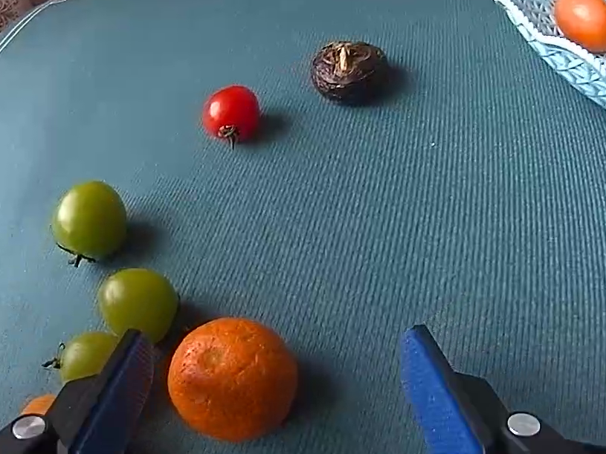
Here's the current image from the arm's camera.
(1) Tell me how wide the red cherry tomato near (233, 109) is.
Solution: I'd put it at 2.7 centimetres.
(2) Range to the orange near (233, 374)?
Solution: 12.4 centimetres or so.
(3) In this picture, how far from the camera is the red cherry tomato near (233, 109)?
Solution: 21.6 centimetres, roughly.
